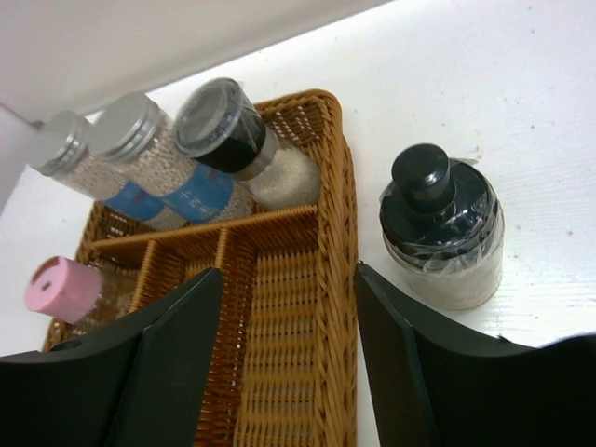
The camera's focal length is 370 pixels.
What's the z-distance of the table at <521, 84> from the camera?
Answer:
31.6 cm
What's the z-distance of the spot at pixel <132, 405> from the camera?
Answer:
6.9 cm
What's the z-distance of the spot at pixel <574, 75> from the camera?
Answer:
29.9 cm
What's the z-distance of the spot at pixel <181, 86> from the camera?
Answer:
56.7 cm
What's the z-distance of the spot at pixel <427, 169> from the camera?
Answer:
16.0 cm
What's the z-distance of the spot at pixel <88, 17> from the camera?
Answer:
53.1 cm
